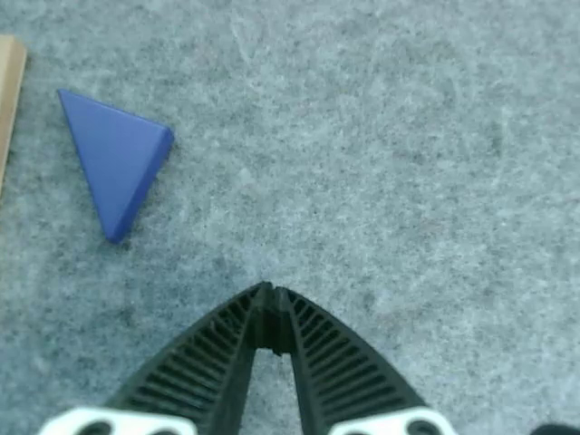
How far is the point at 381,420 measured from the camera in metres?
0.08

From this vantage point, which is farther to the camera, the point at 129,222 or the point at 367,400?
the point at 129,222

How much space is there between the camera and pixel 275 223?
0.490 feet

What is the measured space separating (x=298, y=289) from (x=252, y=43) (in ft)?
0.33

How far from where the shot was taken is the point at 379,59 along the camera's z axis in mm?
164

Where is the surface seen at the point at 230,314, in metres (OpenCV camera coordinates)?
(-0.019, 0.026, 0.110)

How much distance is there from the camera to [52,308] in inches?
5.72

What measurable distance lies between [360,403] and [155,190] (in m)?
0.11

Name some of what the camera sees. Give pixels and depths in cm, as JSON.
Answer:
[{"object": "blue triangle", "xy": [113, 159], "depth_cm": 14.8}]

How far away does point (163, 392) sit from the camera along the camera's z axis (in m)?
0.08

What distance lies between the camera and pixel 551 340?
0.14m

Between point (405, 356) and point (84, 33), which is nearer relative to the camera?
point (405, 356)

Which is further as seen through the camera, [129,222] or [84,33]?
[84,33]

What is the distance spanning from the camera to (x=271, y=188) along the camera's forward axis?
0.502ft

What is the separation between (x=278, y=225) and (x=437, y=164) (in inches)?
2.50

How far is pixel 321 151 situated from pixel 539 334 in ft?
0.33

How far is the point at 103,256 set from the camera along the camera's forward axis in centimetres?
14.9

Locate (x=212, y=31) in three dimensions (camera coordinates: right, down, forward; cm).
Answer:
(-3.6, -7.7, 17.0)
